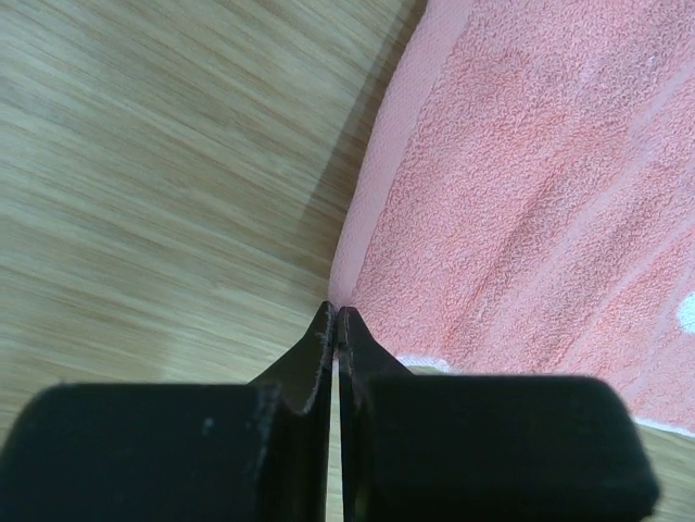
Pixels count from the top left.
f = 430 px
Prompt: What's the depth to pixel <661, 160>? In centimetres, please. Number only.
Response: 17

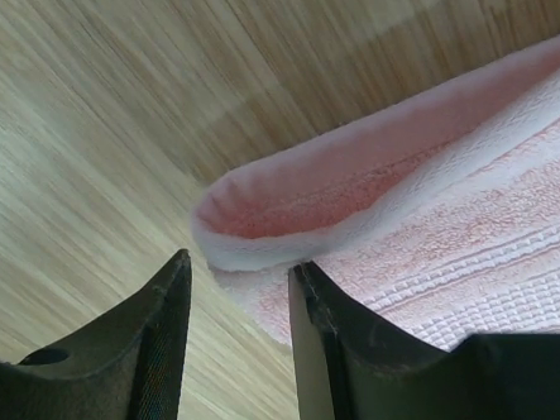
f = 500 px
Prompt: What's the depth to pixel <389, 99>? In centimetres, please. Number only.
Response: 13

